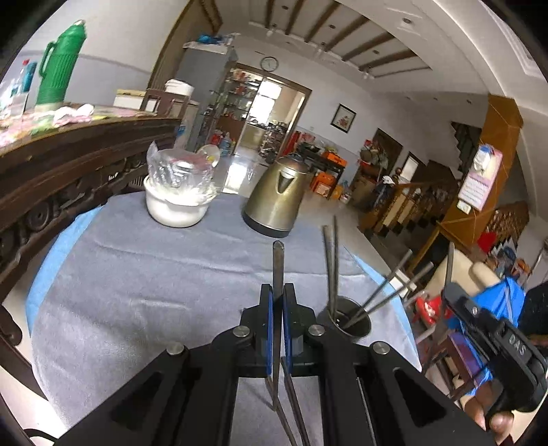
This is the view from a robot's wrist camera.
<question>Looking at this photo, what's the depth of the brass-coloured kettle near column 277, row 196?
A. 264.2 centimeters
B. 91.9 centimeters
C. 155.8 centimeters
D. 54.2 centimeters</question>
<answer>D</answer>
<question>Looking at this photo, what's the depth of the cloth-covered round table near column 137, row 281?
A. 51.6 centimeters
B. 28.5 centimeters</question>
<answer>B</answer>
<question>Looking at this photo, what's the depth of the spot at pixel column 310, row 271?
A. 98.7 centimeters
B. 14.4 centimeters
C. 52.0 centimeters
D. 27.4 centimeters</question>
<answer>C</answer>
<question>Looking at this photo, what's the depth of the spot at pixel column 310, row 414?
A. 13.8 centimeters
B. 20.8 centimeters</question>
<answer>B</answer>
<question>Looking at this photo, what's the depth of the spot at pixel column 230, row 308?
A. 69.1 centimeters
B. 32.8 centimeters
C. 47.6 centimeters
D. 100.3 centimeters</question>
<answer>B</answer>
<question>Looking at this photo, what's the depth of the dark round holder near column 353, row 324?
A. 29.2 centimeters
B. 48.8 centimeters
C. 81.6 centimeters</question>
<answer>A</answer>
